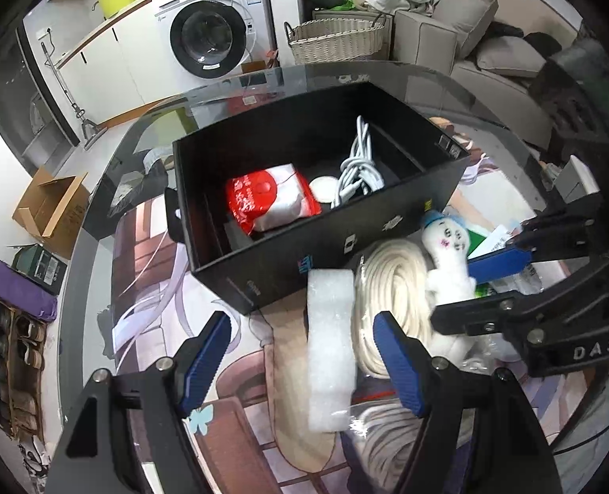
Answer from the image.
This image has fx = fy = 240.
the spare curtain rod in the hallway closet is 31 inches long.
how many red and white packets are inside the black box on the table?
there is one red and white packet in the black box.
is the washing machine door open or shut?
it's shut
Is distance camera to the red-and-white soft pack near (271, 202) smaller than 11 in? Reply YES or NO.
YES.
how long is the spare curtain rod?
31 inches
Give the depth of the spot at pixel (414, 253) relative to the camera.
Approximately 5.9 in.
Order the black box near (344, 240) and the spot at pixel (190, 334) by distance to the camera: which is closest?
The black box near (344, 240).
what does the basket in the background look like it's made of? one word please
wicker
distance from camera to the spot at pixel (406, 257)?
Approximately 5.9 in.
